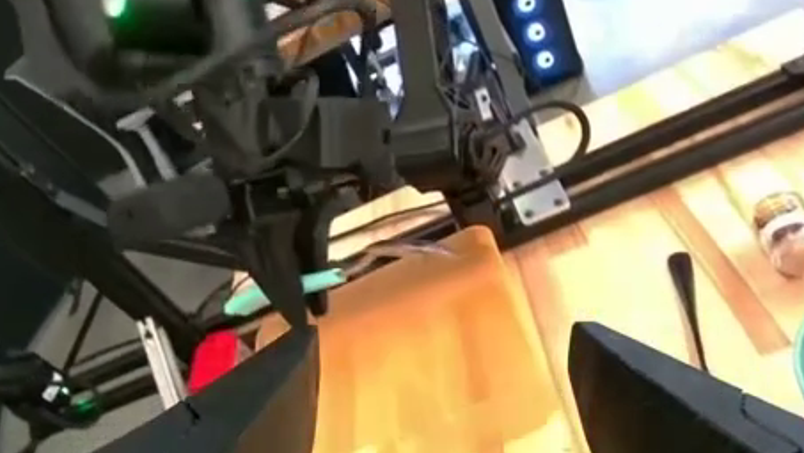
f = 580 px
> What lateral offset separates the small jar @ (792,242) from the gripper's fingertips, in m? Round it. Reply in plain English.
The lateral move that lines the hand up with the small jar @ (792,242) is 0.28m right.
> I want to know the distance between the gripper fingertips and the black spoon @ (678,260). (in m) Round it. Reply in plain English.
The gap from the gripper tips to the black spoon @ (678,260) is around 0.45m.
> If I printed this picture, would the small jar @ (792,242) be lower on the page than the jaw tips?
No.
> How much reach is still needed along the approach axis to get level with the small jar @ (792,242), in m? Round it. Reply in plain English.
To be level with the small jar @ (792,242), the gripper must still advance 0.30m.
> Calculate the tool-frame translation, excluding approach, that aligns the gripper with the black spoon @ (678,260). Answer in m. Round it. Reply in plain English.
In the gripper's own frame, pointing the fingers straight at the black spoon @ (678,260) calls for a shift of 0.23m right and 0.12m down.
